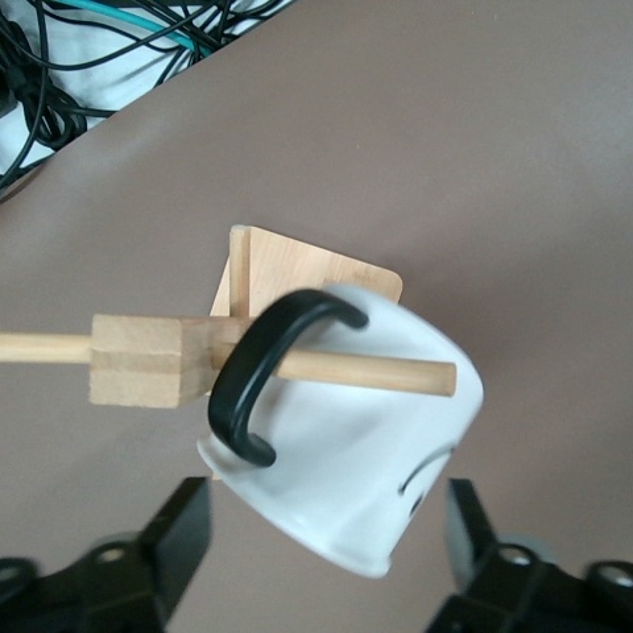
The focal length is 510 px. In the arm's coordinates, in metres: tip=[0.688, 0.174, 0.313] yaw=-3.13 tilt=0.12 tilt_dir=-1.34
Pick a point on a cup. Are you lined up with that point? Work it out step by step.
Cup: at (356, 460)
Going straight down, the gripper lands at: (333, 494)
Gap right in the image ≈ 0.009 m
Gap up in the image ≈ 0.011 m
Image right, in the arm's axes = (cos(yaw), sin(yaw)) = (cos(-3.13), sin(-3.13)) = (-1.000, -0.012)
Image up, in the arm's axes = (-sin(yaw), cos(yaw)) = (0.012, -1.000)
Move = gap right * image right + gap up * image up = 0.009 * (-1.000, -0.012) + 0.011 * (0.012, -1.000) = (-0.009, -0.011) m
Goal = tip + move = (0.688, 0.174) + (-0.009, -0.011) = (0.679, 0.163) m
Distance to move = sqrt((-0.009)^2 + (-0.011)^2) = 0.014 m
Lined up (within 0.02 m)? 0.014 < 0.02, so yes
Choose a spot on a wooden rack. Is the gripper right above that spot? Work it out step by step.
Wooden rack: at (144, 355)
Going straight down, the gripper lands at: (333, 494)
Gap right in the image ≈ -0.044 m
Gap up in the image ≈ 0.054 m
Image right, in the arm's axes = (cos(yaw), sin(yaw)) = (cos(-3.13), sin(-3.13)) = (-1.000, -0.012)
Image up, in the arm's axes = (-sin(yaw), cos(yaw)) = (0.012, -1.000)
Move = gap right * image right + gap up * image up = -0.044 * (-1.000, -0.012) + 0.054 * (0.012, -1.000) = (0.045, -0.053) m
Goal = tip + move = (0.688, 0.174) + (0.045, -0.053) = (0.733, 0.121) m
Distance to move = sqrt(0.045^2 + (-0.053)^2) = 0.070 m
Lined up (within 0.02 m)? 0.070 >= 0.02, so no
